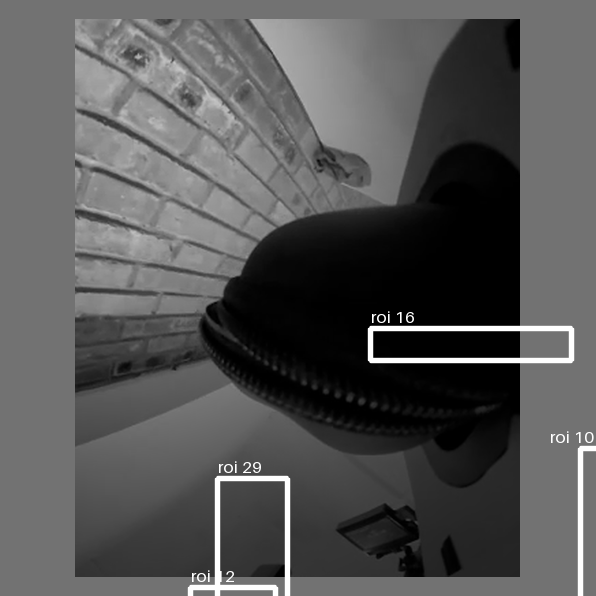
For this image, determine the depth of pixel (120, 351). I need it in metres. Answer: 0.341 meters
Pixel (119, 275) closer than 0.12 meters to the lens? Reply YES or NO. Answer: NO
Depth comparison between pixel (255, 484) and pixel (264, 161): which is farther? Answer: pixel (255, 484)
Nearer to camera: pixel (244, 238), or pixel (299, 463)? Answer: pixel (244, 238)
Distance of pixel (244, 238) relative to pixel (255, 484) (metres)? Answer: 2.536 meters
